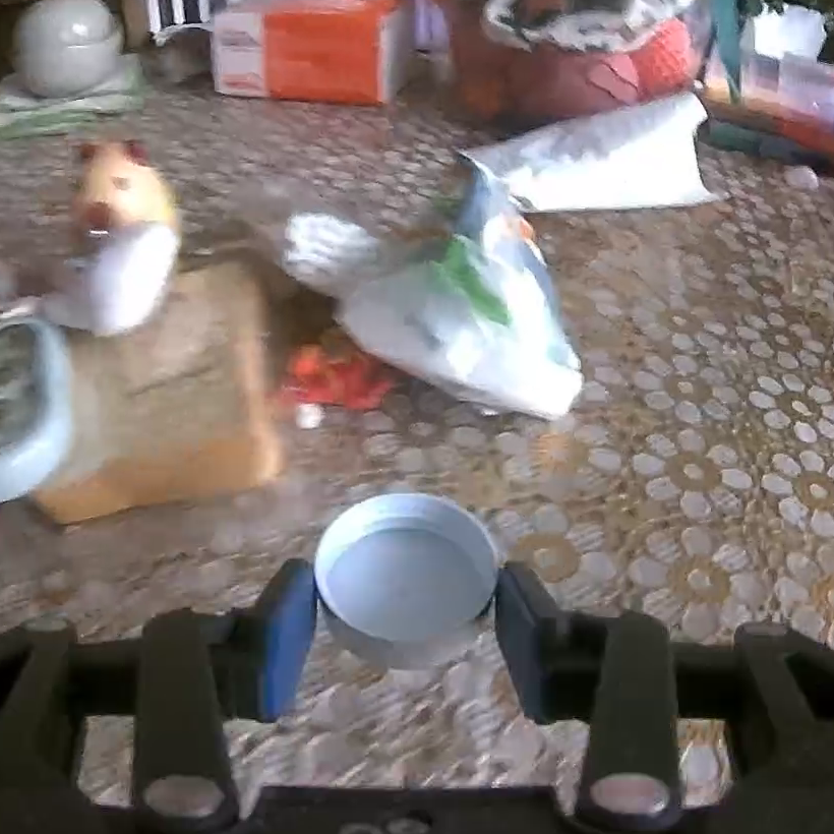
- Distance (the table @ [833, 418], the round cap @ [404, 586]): 8.6 inches.
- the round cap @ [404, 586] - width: 1.4 inches.
